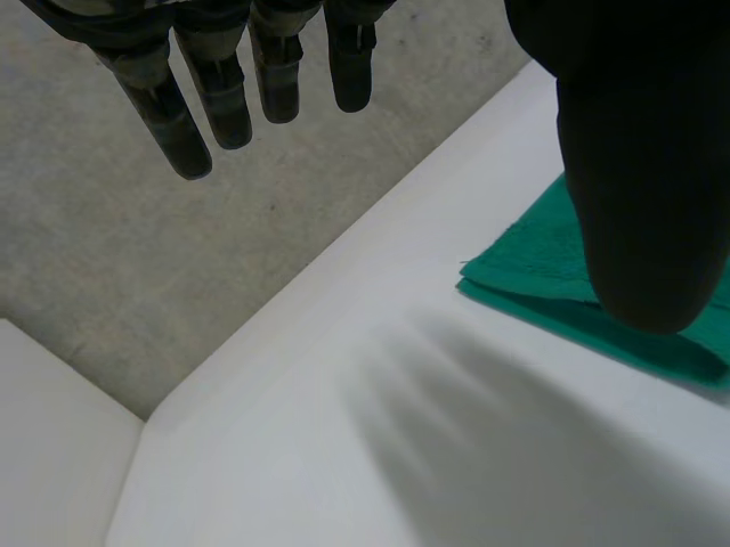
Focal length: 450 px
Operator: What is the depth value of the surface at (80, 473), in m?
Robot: ~0.49 m
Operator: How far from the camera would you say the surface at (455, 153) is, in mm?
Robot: ~633 mm
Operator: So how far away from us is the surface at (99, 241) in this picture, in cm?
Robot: ~61 cm
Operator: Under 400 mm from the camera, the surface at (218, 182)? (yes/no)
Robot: No
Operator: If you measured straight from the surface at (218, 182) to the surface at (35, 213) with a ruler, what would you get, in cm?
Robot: ~23 cm
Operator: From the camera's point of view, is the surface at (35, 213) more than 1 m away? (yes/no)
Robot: No
